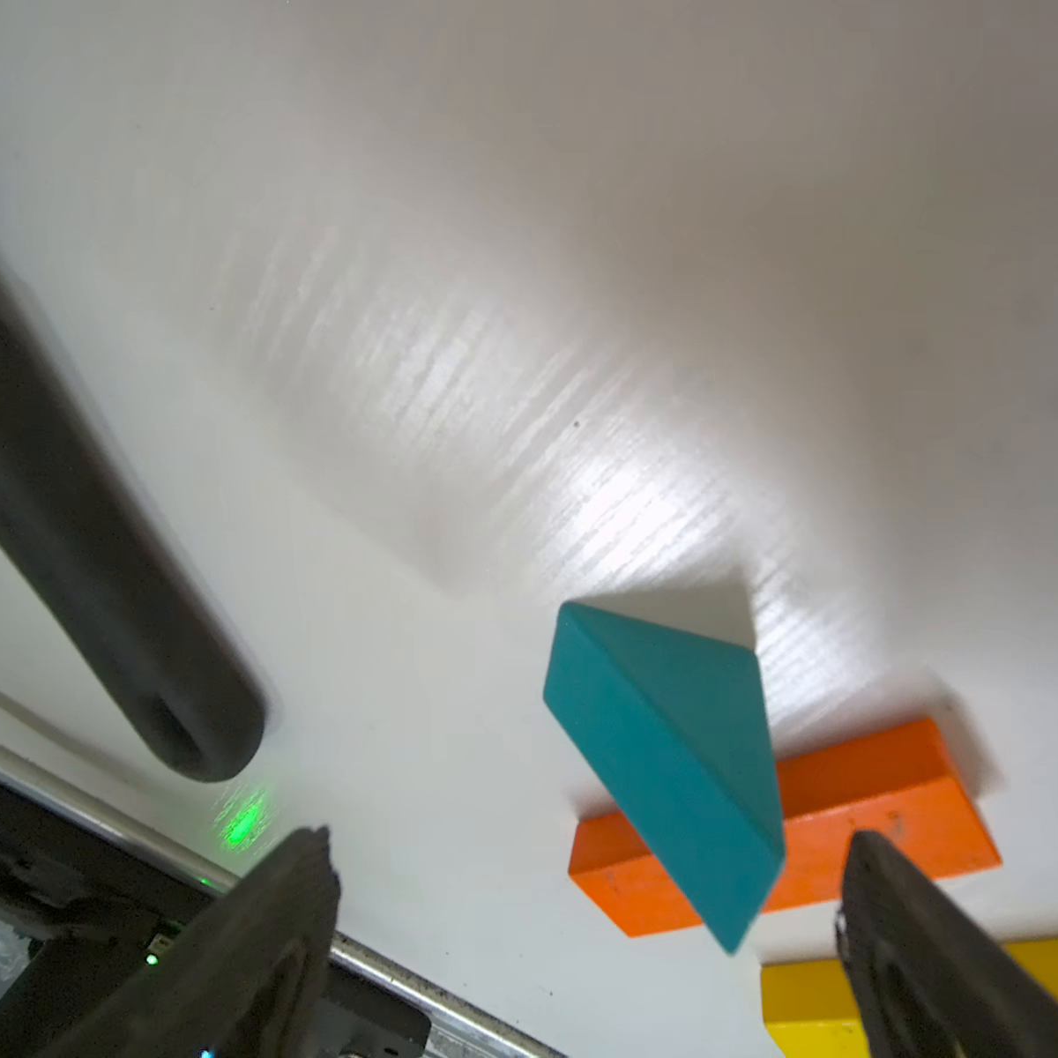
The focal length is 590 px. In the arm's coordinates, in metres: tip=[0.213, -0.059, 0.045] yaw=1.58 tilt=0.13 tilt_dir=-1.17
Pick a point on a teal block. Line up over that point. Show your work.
Teal block: pixel (655, 696)
Where the gripper would land: (599, 754)
Offset right in the image: about 0.010 m
Offset up in the image: about 0.015 m
Image right, in the arm's axes = (cos(yaw), sin(yaw)) = (cos(1.58), sin(1.58)) = (-0.009, 1.000)
Image up, in the arm's axes = (-sin(yaw), cos(yaw)) = (-1.000, -0.009)
Move = offset right * image right + offset up * image up = 0.010 * (-0.009, 1.000) + 0.015 * (-1.000, -0.009) = (-0.015, 0.010) m
Goal = tip + move = (0.213, -0.059) + (-0.015, 0.010) = (0.198, -0.049) m
Length of the move = sqrt((-0.015)^2 + 0.010^2) = 0.018 m
Lined up before moving (within 0.02 m)? 0.018 < 0.02, so yes
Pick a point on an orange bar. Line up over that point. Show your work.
Orange bar: pixel (884, 784)
Where the gripper would land: (599, 754)
Offset right in the image: about 0.055 m
Offset up in the image: about -0.006 m
Image right, in the arm's axes = (cos(yaw), sin(yaw)) = (cos(1.58), sin(1.58)) = (-0.009, 1.000)
Image up, in the arm's axes = (-sin(yaw), cos(yaw)) = (-1.000, -0.009)
Move = offset right * image right + offset up * image up = 0.055 * (-0.009, 1.000) + (-0.006) * (-1.000, -0.009) = (0.006, 0.055) m
Goal = tip + move = (0.213, -0.059) + (0.006, 0.055) = (0.219, -0.004) m
Length of the move = sqrt(0.006^2 + 0.055^2) = 0.055 m
Lined up before moving (within 0.02 m)? 0.055 >= 0.02, so no
